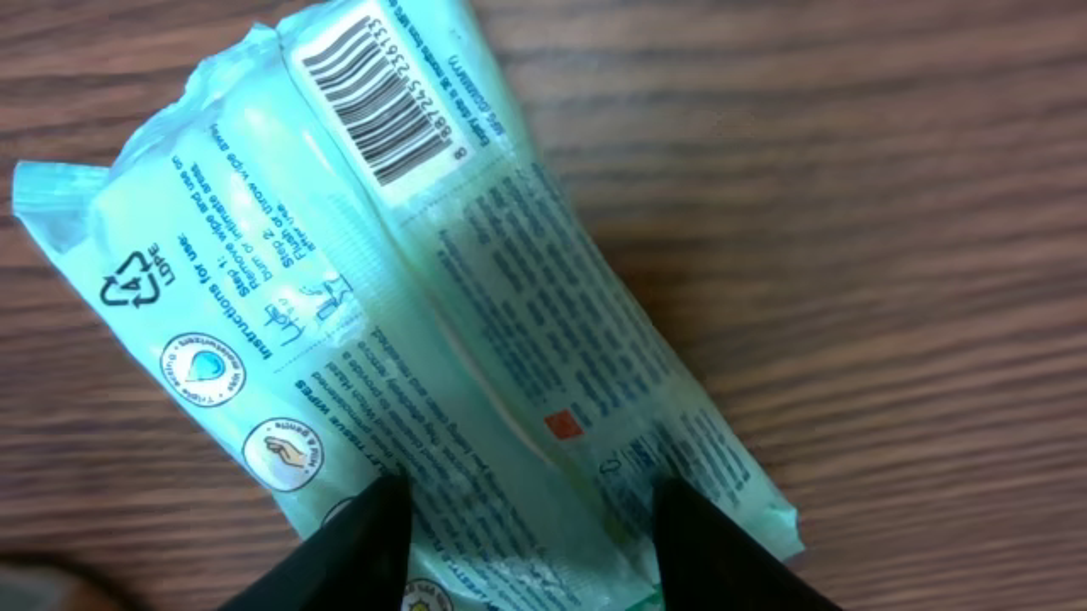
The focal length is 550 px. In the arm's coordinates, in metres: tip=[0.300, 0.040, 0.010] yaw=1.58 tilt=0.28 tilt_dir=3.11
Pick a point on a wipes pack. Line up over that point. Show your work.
Wipes pack: pixel (323, 246)
Spot straight below the gripper: (537, 505)
Gap right in the picture: about -0.034 m
Gap up in the picture: about 0.044 m
Picture right, in the arm's axes = (cos(yaw), sin(yaw)) = (cos(1.58), sin(1.58)) = (-0.009, 1.000)
Picture up, in the arm's axes = (-sin(yaw), cos(yaw)) = (-1.000, -0.009)
Move = gap right * picture right + gap up * picture up = -0.034 * (-0.009, 1.000) + 0.044 * (-1.000, -0.009) = (-0.044, -0.034) m
New position = tip + move = (0.300, 0.040) + (-0.044, -0.034) = (0.256, 0.006) m
Length of the move = sqrt((-0.044)^2 + (-0.034)^2) = 0.056 m
Lined up already (within 0.02 m)? 0.056 >= 0.02, so no
